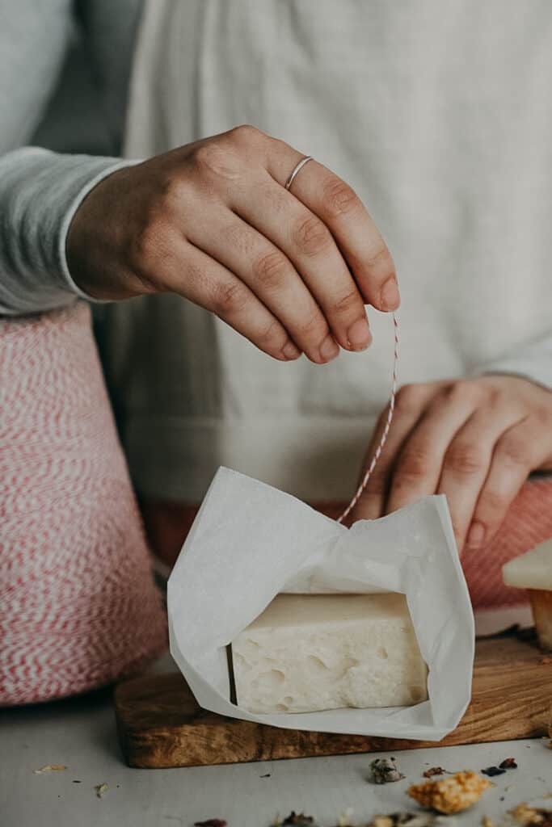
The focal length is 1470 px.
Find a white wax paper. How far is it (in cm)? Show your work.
Location: (319, 560)
Opposite edges: (178, 560), (474, 636)
Size in the image = sqrt((474 - 178)^2 + (636 - 560)^2) = 306 px
True size ≈ 12.3 cm
Depth = focal length * true size / size in the image = 1470 * 12.3 / 306 = 59.1 cm
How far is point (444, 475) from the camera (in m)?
0.68
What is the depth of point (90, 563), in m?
0.67
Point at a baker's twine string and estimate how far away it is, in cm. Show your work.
Location: (384, 434)
Opposite edges: (341, 522), (393, 313)
Size in the image = sqrt((393 - 341)^2 + (522 - 313)^2) = 215 px
True size ≈ 9.2 cm
Depth = focal length * true size / size in the image = 1470 * 9.2 / 215 = 62.9 cm
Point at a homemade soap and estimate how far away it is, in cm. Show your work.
Location: (330, 655)
Opposite edges: (233, 661), (419, 650)
Size in the image = sqrt((419 - 233)^2 + (661 - 650)^2) = 186 px
True size ≈ 7.5 cm
Depth = focal length * true size / size in the image = 1470 * 7.5 / 186 = 59.3 cm
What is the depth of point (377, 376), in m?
0.80
